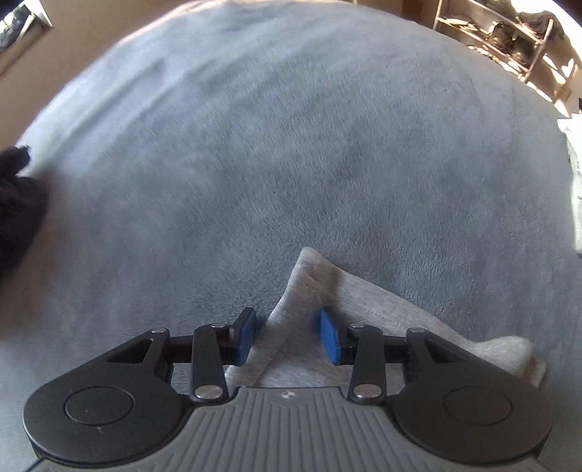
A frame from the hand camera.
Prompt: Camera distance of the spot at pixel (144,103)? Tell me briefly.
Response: Roughly 242 mm from the viewpoint.

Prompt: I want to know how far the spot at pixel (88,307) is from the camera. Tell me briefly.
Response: Maybe 165 mm.

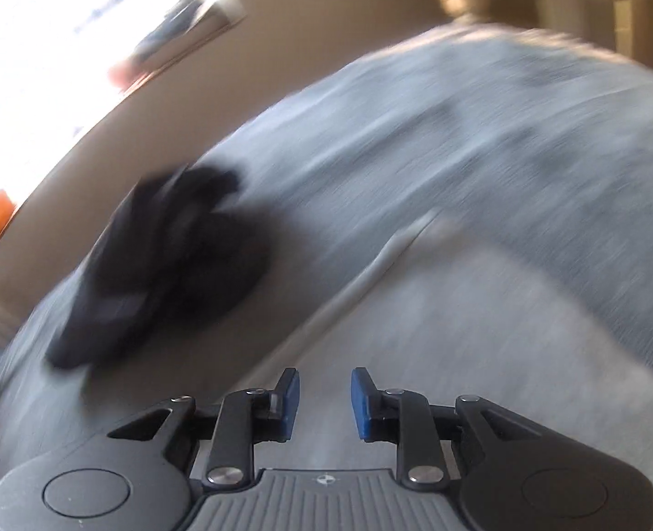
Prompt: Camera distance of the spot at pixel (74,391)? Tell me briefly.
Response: Roughly 282 mm from the viewpoint.

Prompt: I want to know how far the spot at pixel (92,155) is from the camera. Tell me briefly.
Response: Maybe 893 mm.

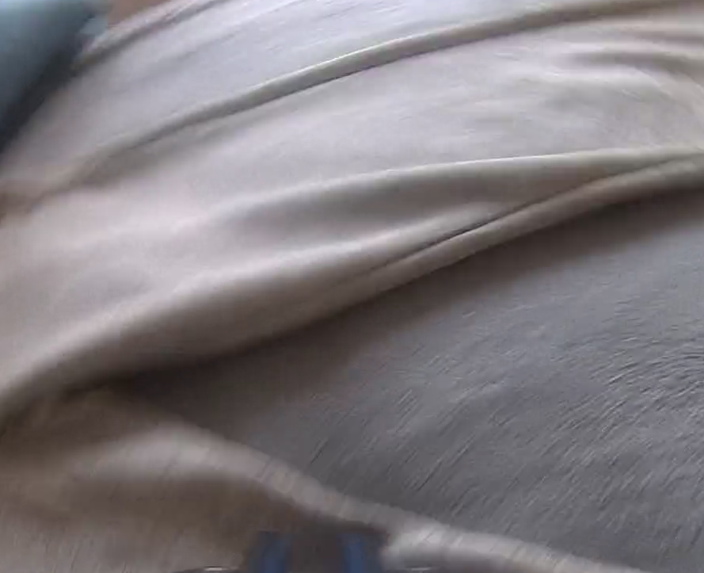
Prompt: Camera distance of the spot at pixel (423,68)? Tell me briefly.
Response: Roughly 305 mm from the viewpoint.

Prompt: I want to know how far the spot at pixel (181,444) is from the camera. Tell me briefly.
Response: Maybe 164 mm.

